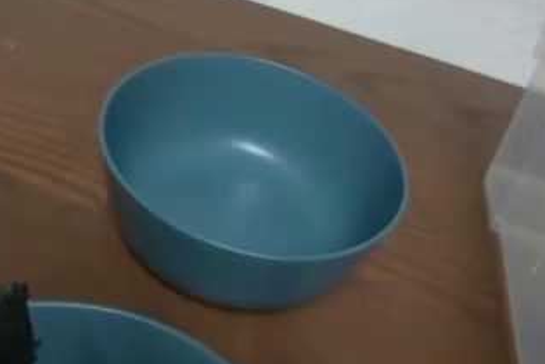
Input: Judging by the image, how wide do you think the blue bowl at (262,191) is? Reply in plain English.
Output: The true width of the blue bowl at (262,191) is 157mm.
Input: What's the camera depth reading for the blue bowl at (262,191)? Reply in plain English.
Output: The distance between the camera and the blue bowl at (262,191) comes out to 364mm.
